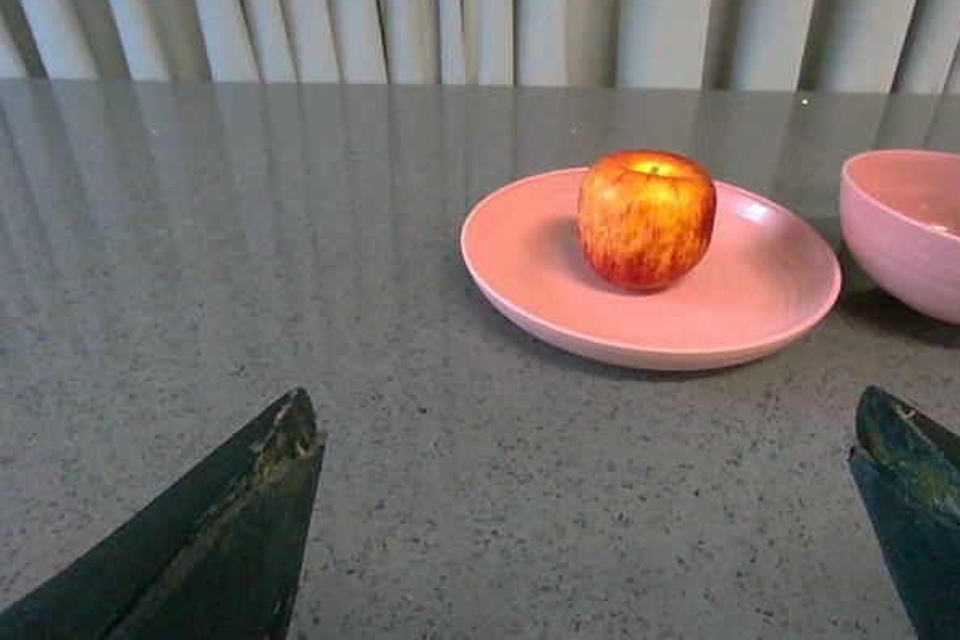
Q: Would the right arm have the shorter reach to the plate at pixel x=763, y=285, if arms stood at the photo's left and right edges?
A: Yes
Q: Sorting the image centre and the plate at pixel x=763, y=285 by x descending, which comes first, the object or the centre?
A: The object
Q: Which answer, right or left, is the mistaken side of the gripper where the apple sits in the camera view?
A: Left
